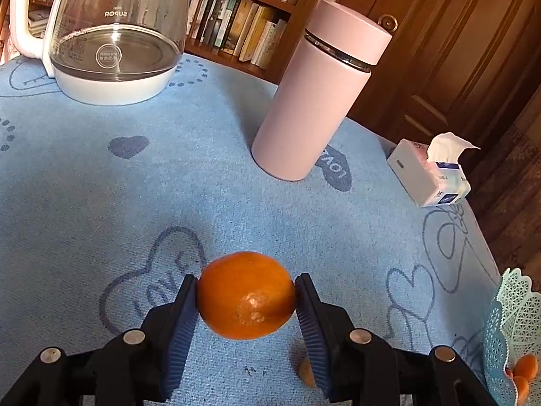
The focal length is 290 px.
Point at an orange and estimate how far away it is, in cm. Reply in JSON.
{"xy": [245, 292], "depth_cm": 10.6}
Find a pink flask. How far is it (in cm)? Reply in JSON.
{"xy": [337, 52], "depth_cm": 18.2}
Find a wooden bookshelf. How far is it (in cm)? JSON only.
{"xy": [295, 13], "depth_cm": 74.5}
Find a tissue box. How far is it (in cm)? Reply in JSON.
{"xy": [432, 184], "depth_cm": 32.1}
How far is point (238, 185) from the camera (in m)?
0.243
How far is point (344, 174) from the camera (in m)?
0.319
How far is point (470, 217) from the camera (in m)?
0.396
